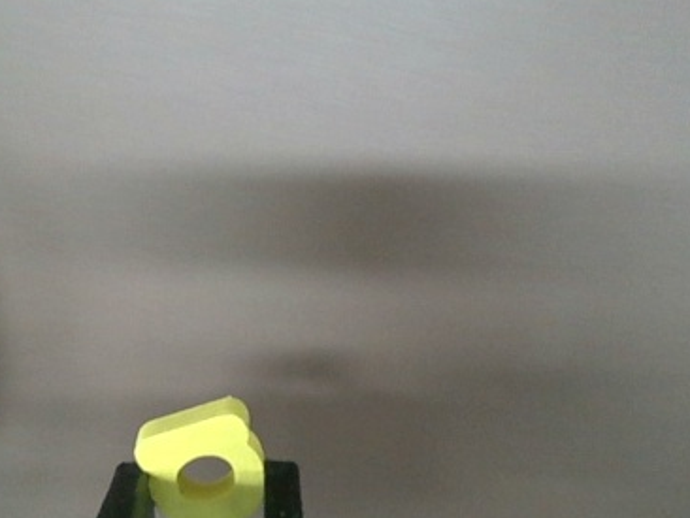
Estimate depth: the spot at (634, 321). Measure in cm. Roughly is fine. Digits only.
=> 23
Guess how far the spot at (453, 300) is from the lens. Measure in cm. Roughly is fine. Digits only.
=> 23
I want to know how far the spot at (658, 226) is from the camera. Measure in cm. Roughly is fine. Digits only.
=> 22
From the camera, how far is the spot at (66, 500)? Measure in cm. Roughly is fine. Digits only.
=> 24
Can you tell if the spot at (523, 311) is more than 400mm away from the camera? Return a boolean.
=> false
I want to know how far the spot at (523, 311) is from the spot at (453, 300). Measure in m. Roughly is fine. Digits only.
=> 0.02
